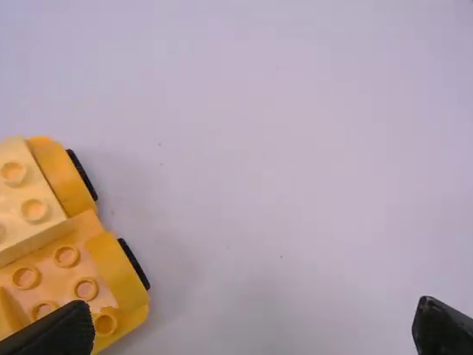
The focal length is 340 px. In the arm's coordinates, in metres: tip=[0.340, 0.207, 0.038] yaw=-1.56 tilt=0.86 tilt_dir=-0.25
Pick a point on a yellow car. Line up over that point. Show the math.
Yellow car: pixel (48, 246)
Where the gripper would land: (206, 321)
Error right in the picture: about -0.069 m
Error up in the picture: about 0.027 m
Picture right, in the arm's axes = (cos(yaw), sin(yaw)) = (cos(-1.56), sin(-1.56)) = (0.011, -1.000)
Picture up, in the arm's axes = (-sin(yaw), cos(yaw)) = (1.000, 0.011)
Move = error right * picture right + error up * picture up = -0.069 * (0.011, -1.000) + 0.027 * (1.000, 0.011) = (0.026, 0.069) m
New position = tip + move = (0.340, 0.207) + (0.026, 0.069) = (0.366, 0.276) m
Length of the move = sqrt(0.026^2 + 0.069^2) = 0.074 m
Lined up to begin with (within 0.02 m)? 0.074 >= 0.02, so no
